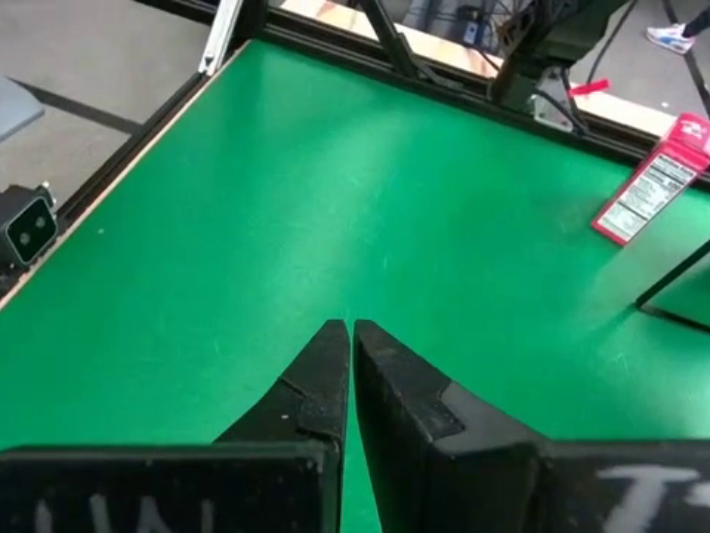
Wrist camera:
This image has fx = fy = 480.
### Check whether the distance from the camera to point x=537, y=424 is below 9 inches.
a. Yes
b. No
b

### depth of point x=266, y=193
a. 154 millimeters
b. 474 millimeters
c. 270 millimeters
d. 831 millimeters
b

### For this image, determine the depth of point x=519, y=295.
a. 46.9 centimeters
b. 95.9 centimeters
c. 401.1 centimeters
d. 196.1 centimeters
a

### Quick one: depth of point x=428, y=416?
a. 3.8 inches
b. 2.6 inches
b

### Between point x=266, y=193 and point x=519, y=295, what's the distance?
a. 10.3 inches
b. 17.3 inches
a

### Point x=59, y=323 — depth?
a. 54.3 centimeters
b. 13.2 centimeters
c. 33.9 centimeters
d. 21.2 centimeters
c

